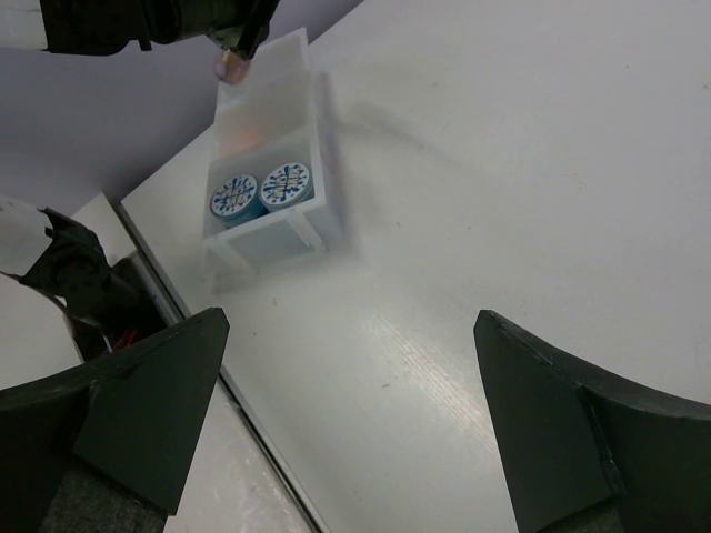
Calculate the distance from the point at 246,128 to the point at 682,323.
A) 9.0 inches B) 21.7 inches C) 14.0 inches D) 5.8 inches
B
From the camera, how far is the point at 682,323?
A) 13.0 inches B) 25.2 inches
A
Range to the point at 43,340?
A) 22.9 inches B) 5.7 inches C) 11.4 inches
A
How much distance separates the camera from the point at 642,271?
A) 26.3 inches B) 14.2 inches C) 7.7 inches
B
Camera-to-point at 129,431 range?
A) 2.1 inches B) 1.2 inches C) 6.2 inches D) 3.6 inches
D
Find the depth of the point at 246,128.
A) 11.8 inches B) 49.2 inches C) 100.5 inches D) 24.0 inches
D
Tell me the distance from the viewpoint to the point at 511,511.
A) 7.5 inches B) 12.0 inches
B
